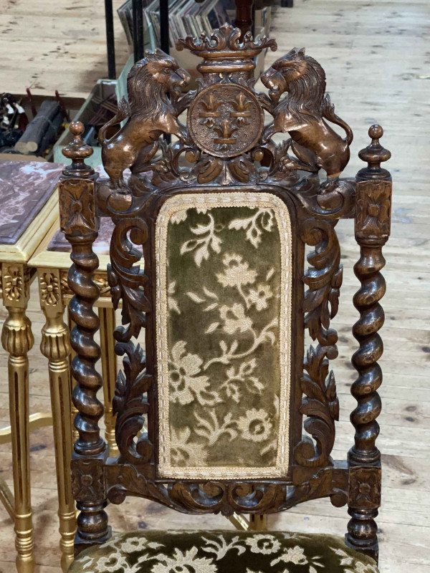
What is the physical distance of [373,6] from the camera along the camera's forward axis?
6.58 meters

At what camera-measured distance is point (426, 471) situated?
2.15 m

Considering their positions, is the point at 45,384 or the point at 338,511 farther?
the point at 45,384

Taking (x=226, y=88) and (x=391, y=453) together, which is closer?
(x=226, y=88)

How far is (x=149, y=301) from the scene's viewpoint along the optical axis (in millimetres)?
1220

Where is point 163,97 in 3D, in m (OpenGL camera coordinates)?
(-0.07, 0.24, -1.13)

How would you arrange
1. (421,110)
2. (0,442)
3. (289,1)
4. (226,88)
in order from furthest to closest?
(289,1) > (421,110) > (0,442) > (226,88)

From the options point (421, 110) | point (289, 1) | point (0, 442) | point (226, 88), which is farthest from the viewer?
point (289, 1)

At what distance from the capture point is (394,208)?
139 inches

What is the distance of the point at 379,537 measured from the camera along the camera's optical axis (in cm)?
196

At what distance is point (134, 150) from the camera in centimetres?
114

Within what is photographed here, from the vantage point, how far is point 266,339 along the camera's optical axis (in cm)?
122

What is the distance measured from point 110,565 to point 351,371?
141 centimetres

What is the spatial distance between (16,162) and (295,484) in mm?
1002

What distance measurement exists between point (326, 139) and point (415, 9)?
19.1ft

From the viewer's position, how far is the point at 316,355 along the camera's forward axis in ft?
4.08

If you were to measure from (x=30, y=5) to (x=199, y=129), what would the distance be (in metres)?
5.19

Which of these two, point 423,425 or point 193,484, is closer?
point 193,484

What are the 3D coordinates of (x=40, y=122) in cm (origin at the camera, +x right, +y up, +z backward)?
(-74, 70, -371)

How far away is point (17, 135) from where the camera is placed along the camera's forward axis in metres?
3.77

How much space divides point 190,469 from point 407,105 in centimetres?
375

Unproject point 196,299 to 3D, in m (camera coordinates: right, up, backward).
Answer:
(-0.03, -0.02, -1.20)

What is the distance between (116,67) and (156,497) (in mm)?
3703
